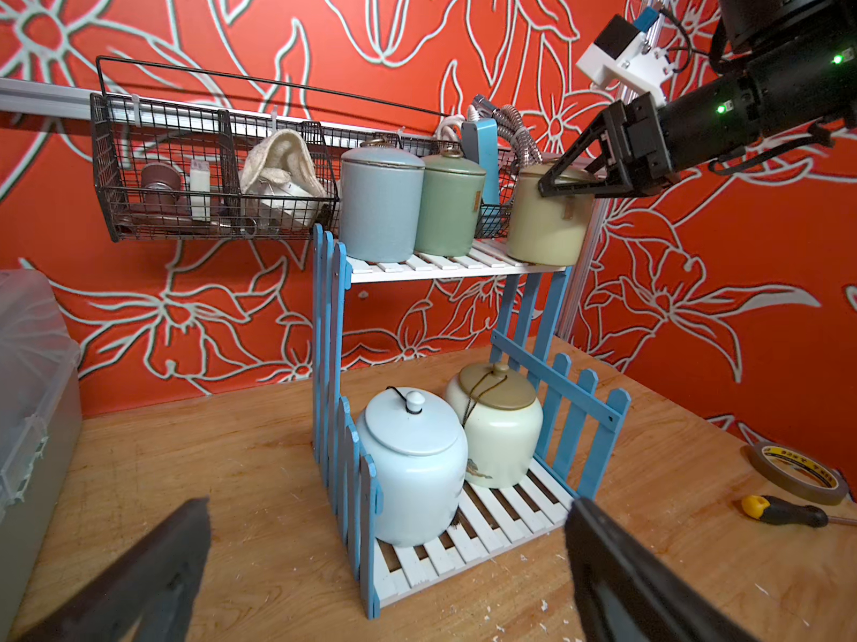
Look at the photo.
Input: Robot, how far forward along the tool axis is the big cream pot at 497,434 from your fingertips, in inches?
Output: 10.0 in.
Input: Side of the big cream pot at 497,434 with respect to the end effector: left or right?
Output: Right.
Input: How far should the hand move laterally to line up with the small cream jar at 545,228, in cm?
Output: Right 16.5 cm.
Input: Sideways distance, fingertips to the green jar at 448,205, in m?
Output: Right 0.064 m.
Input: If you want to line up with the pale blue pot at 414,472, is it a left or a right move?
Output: Right.
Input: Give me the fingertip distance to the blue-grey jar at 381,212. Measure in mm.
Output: 258 mm.
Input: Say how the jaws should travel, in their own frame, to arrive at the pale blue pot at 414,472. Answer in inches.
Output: Right 1.1 in, down 7.2 in, forward 6.6 in.
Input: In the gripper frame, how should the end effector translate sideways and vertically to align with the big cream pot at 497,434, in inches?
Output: Right 5.2 in, down 8.8 in.
